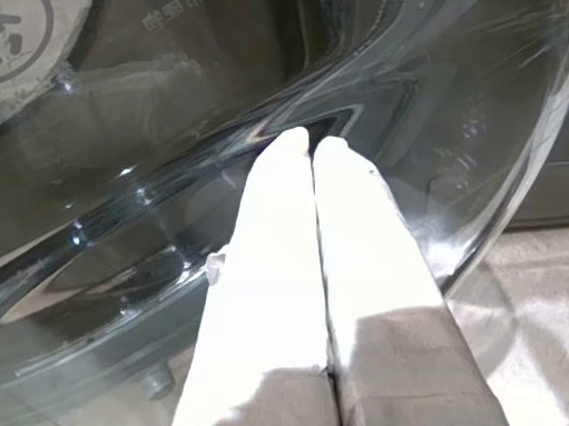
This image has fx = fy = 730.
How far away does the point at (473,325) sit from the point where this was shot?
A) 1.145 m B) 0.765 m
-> B
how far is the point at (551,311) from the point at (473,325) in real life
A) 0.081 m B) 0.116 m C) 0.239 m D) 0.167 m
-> A
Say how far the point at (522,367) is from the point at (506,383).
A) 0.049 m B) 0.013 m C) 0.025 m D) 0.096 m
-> C
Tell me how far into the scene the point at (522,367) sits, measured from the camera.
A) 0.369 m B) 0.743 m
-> B
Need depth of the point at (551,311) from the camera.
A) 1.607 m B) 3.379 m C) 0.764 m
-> C
